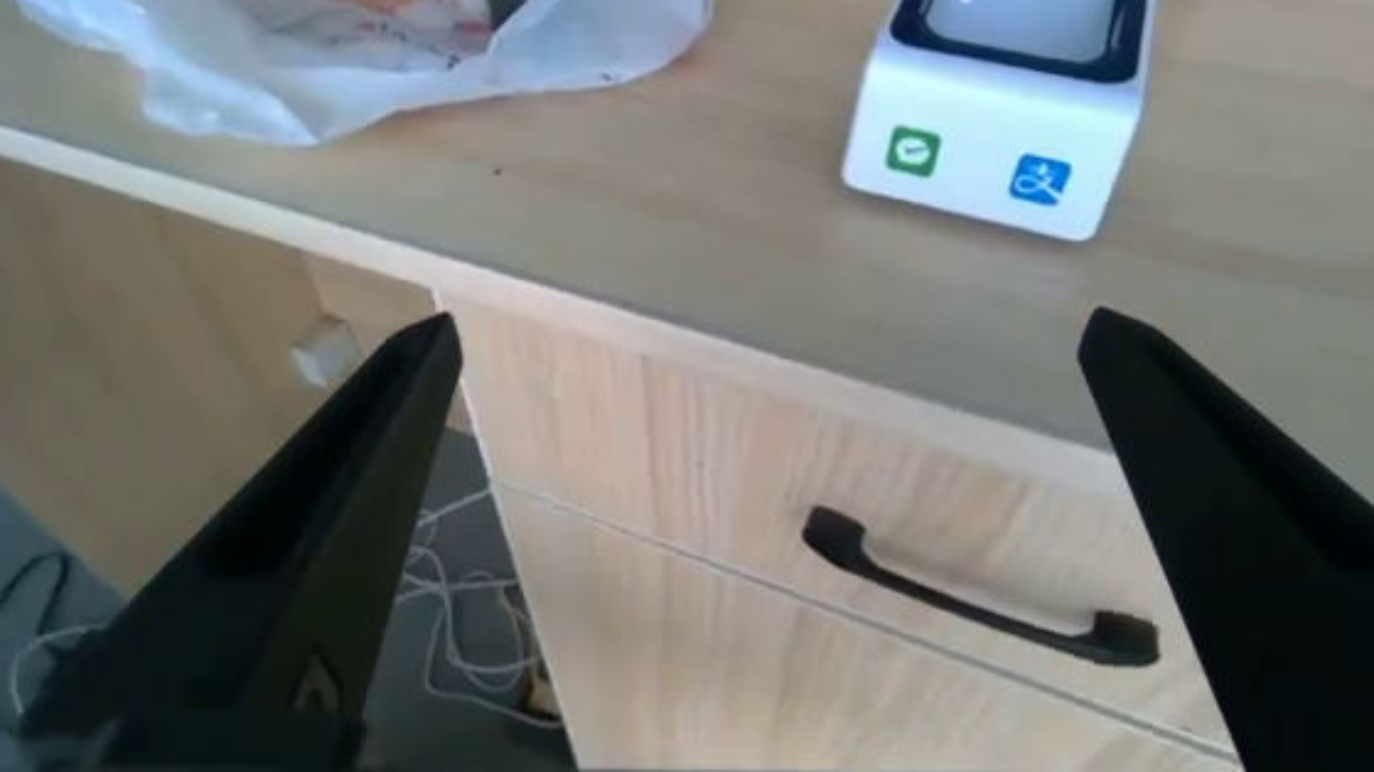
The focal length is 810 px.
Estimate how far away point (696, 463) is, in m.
0.33
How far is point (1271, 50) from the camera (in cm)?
40.7
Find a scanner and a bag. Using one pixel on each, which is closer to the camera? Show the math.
Scanner: pixel (1004, 79), depth ≈ 27.4 cm
Bag: pixel (377, 25), depth ≈ 38.7 cm
Compare the depths: 27.4 < 38.7
Answer: scanner
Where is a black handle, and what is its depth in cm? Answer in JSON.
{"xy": [979, 608], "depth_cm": 30.6}
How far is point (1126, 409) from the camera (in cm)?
11.1
